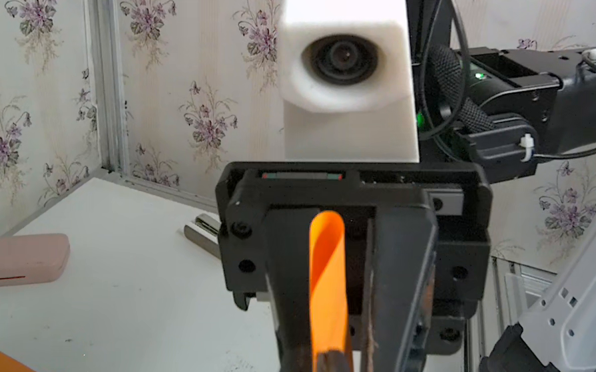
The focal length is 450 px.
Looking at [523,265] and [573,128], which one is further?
[523,265]

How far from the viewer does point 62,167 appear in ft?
2.856

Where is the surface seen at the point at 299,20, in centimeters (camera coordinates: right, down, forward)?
(0.0, -3.7, 10.3)

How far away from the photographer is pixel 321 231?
0.367ft

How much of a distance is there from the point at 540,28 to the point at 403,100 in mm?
628

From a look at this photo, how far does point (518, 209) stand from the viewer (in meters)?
0.765

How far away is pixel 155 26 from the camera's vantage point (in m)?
0.825

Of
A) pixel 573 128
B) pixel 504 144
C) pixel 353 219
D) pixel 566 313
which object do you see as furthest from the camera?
pixel 566 313

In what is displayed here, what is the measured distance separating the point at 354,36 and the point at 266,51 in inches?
27.71

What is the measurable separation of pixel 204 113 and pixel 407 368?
811 millimetres

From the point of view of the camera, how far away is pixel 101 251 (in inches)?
29.39

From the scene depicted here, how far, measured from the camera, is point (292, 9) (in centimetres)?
10.4

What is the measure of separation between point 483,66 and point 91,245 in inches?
26.13

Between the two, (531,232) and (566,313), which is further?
(531,232)

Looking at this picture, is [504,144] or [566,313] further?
[566,313]

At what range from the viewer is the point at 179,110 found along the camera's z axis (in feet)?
2.944

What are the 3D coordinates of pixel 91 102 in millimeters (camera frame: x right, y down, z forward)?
(-405, -160, 890)

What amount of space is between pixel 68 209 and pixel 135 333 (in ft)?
0.984

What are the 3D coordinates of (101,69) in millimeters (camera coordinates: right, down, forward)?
(-382, -217, 871)

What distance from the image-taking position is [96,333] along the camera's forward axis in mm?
627

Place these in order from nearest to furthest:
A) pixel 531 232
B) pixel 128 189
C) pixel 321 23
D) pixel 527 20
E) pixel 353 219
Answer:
pixel 321 23
pixel 353 219
pixel 527 20
pixel 531 232
pixel 128 189

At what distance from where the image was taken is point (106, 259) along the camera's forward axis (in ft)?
2.395

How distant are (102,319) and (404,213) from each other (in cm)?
60.3
